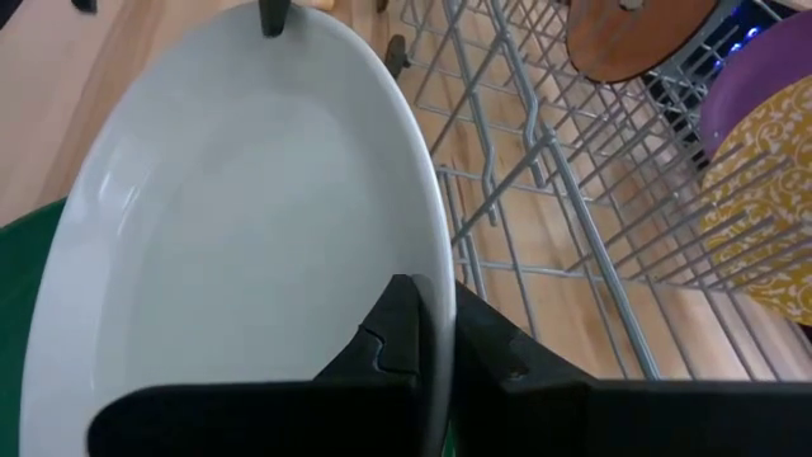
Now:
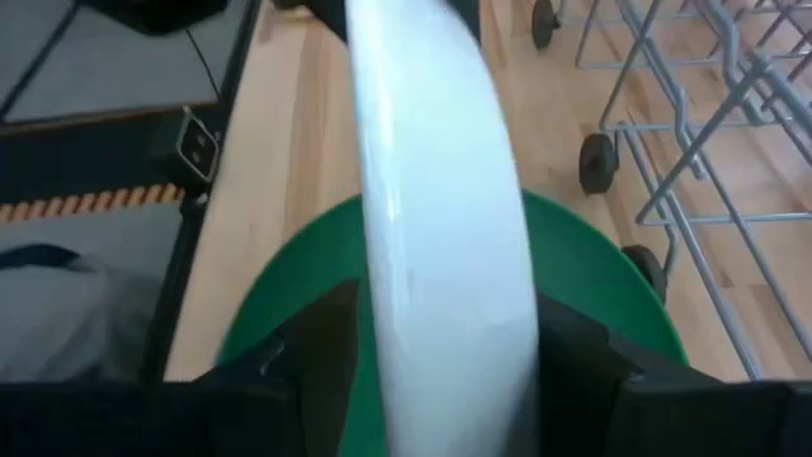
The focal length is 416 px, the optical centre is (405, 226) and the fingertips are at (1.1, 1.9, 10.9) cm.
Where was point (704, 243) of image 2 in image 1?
[490, 286]
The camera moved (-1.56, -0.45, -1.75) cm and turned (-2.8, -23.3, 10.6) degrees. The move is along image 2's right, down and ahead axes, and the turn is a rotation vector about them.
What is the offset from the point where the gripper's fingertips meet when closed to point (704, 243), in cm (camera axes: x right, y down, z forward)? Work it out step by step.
Same point in image 1: (490, 286)
Lens distortion: small
Without the rotation = (490, 286) rotated by (2.8, 23.3, -10.6) degrees = (703, 237)
Disparity in y = 237 - 243 = -6 px, too small to triangulate
Depth ~ 27.7 cm
Right of the camera ~ 20.2 cm
Down from the camera ~ 1.1 cm
Offset = (right, down, depth) - fingertips = (20.2, 1.1, 27.7) - (1.1, 1.9, 10.9) = (19.1, -0.8, 16.8) cm
Is that point where the fingertips would close? no
